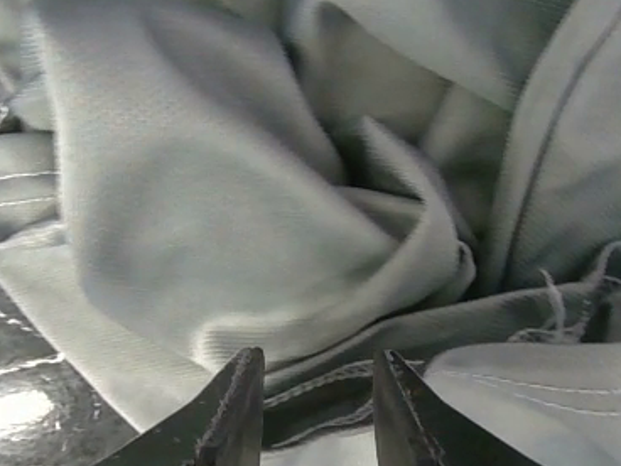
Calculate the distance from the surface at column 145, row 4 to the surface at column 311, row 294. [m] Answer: about 0.074 m
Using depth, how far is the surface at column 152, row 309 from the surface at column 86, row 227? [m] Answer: about 0.040 m
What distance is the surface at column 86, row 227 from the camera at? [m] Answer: about 0.135 m
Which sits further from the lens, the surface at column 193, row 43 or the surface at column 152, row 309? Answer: the surface at column 152, row 309
